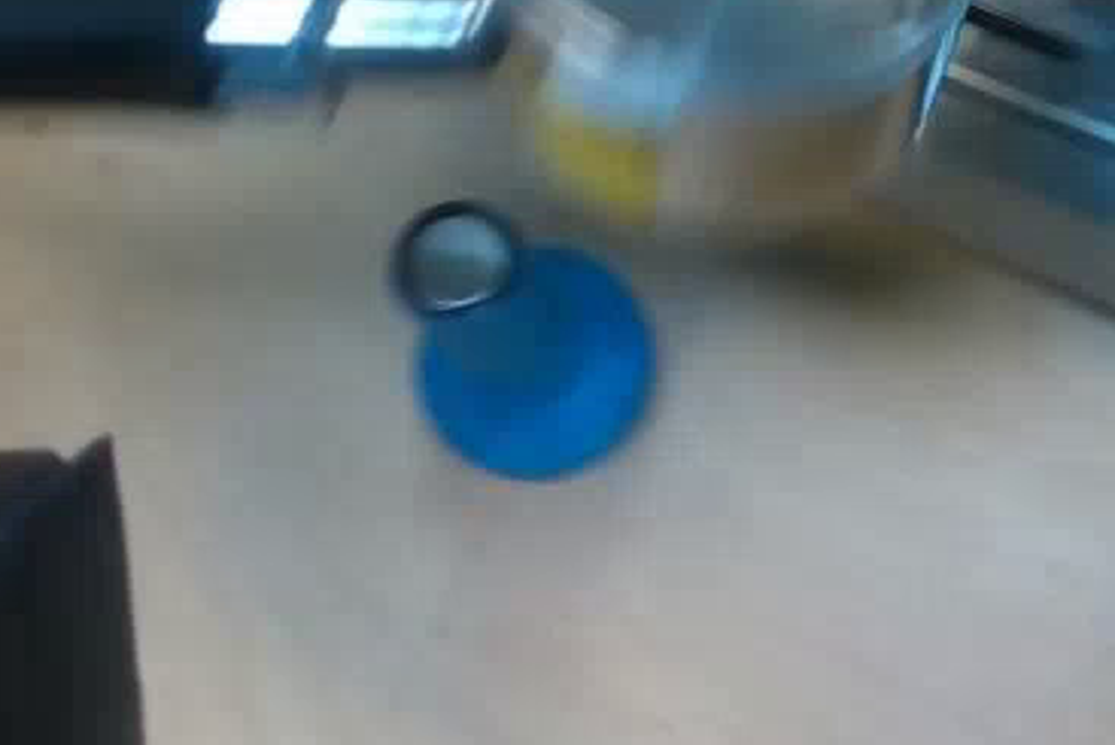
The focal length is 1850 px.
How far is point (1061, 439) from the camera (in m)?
0.382
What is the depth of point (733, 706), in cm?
36.7
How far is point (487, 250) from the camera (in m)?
0.339
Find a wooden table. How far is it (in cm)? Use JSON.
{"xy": [998, 570], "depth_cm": 37.2}
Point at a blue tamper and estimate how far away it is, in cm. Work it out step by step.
Location: (530, 366)
Edge pixels: (419, 360), (643, 307)
Size in the image = √((643 - 419)² + (360 - 307)²) = 230 px
Real size ≈ 4.8 cm
Depth = focal length × real size / size in the image = 1850 × 4.8 / 230 = 38.6 cm
